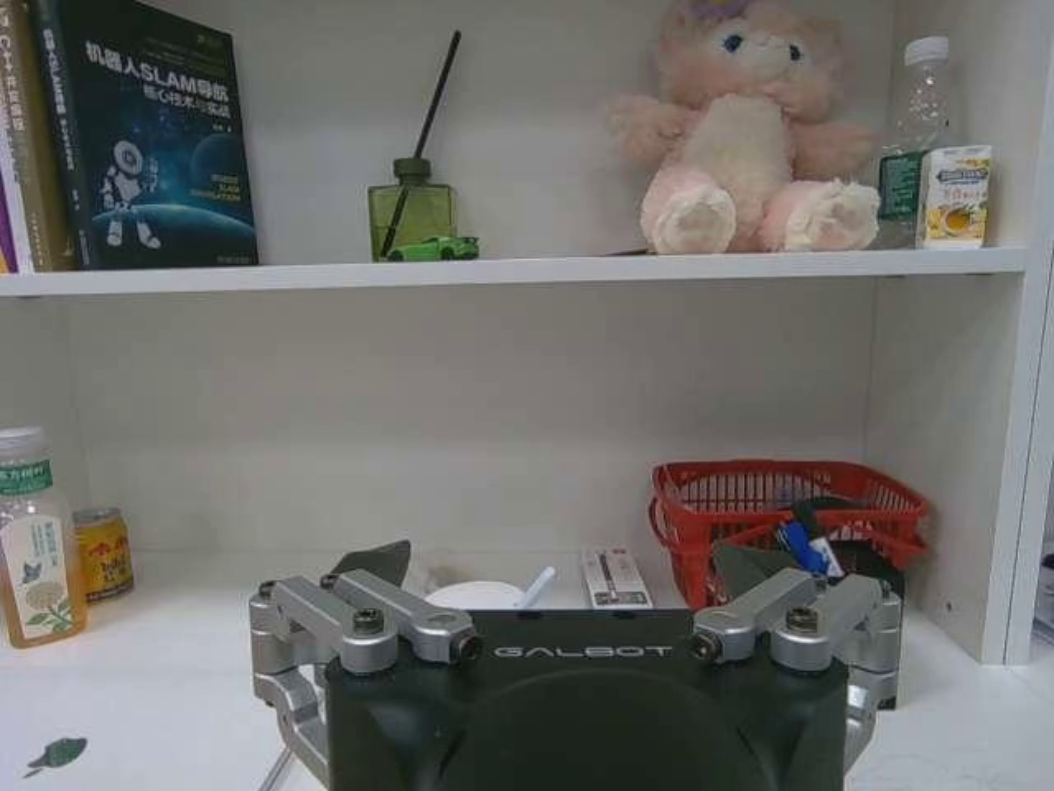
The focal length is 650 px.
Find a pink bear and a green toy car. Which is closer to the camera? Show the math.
Pink bear: pixel (741, 144), depth ~ 58.9 cm
Green toy car: pixel (440, 248), depth ~ 52.3 cm
Comparison: 52.3 < 58.9
Closer: green toy car
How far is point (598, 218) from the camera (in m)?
0.73
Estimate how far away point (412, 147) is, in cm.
72.3
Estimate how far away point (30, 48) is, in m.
0.55
